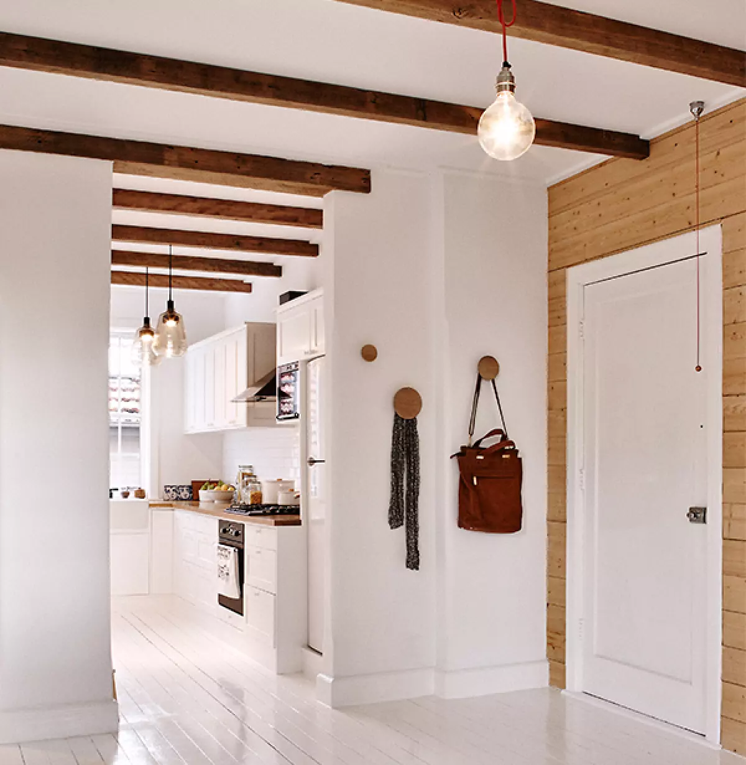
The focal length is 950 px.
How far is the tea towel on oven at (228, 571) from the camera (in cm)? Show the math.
Endpoints: (226, 545), (229, 598)
True size ≈ 36.6 cm
Size in the image = √((229 - 226)² + (598 - 545)²) = 53 px
Depth = focal length · true size / size in the image = 950 · 36.6 / 53 = 656.0 cm
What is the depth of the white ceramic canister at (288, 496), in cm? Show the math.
Endpoints: (277, 497), (299, 497)
True size ≈ 16.1 cm
Size in the image = 299 - 277 = 22 px
Depth = focal length · true size / size in the image = 950 · 16.1 / 22 = 695.2 cm
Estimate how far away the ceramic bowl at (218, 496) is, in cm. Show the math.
Endpoints: (199, 495), (233, 496)
True size ≈ 29.2 cm
Size in the image = √((233 - 199)² + (496 - 495)²) = 34 px
Depth = focal length · true size / size in the image = 950 · 29.2 / 34 = 815.9 cm
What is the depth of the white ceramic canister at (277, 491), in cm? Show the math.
Endpoints: (261, 491), (294, 491)
True size ≈ 26.0 cm
Size in the image = 294 - 261 = 33 px
Depth = focal length · true size / size in the image = 950 · 26.0 / 33 = 748.5 cm
